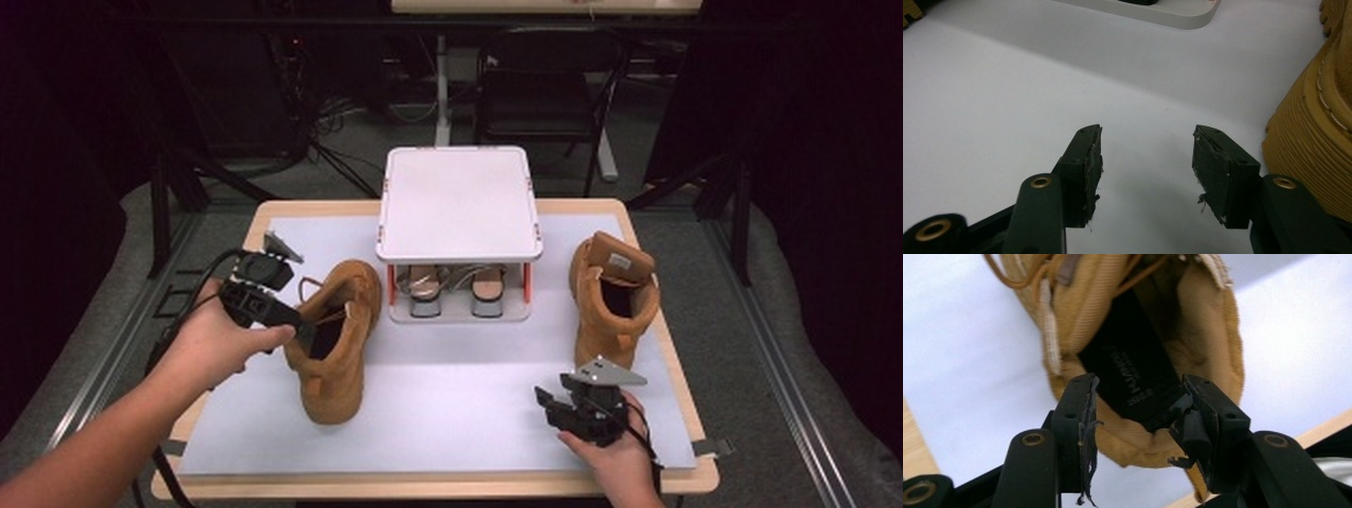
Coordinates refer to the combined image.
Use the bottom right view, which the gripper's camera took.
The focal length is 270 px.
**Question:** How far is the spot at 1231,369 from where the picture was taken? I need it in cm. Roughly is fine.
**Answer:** Somewhere near 13 cm.

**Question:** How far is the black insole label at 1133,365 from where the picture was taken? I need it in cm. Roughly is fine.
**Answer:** Somewhere near 21 cm.

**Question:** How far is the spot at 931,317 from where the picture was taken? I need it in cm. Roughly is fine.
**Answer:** Somewhere near 25 cm.

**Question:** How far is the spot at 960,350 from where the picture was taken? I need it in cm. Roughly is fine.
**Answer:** Somewhere near 25 cm.

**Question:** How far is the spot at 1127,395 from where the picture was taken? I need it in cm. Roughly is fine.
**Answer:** Somewhere near 21 cm.

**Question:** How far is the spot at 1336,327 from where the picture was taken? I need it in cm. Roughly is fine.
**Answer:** Somewhere near 29 cm.

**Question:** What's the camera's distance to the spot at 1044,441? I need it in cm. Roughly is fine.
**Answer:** About 7 cm from the camera.

